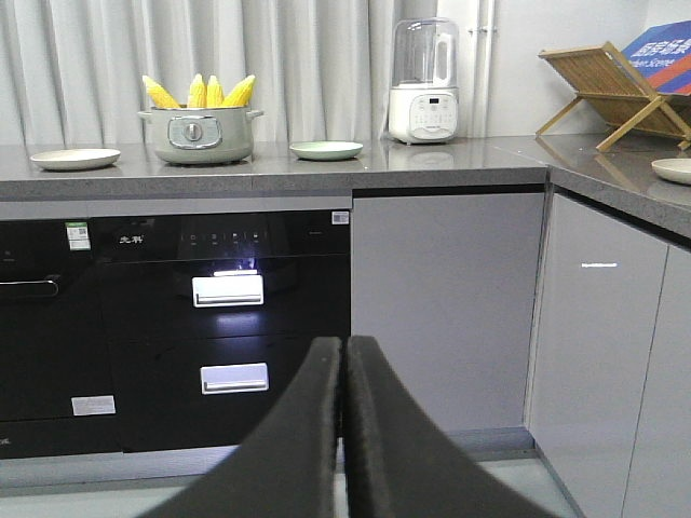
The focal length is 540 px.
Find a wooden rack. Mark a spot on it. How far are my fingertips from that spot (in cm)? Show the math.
Where the fingertips would meet: at (345, 376), depth ≈ 12.0 cm
Wooden rack: at (611, 93), depth ≈ 151.2 cm
Ahead = object depth - fingertip depth = 151.2 - 12.0 = 139.2 cm
Right of the fingertips ≈ 74.5 cm
Down from the fingertips ≈ -45.1 cm
Total distance = sqrt(ahead^2 + right^2 + down^2) = sqrt(139.2^2 + 74.5^2 + (-45.1)^2) = 164.2 cm
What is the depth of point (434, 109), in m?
1.57
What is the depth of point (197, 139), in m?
1.22
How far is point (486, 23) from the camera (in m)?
1.70
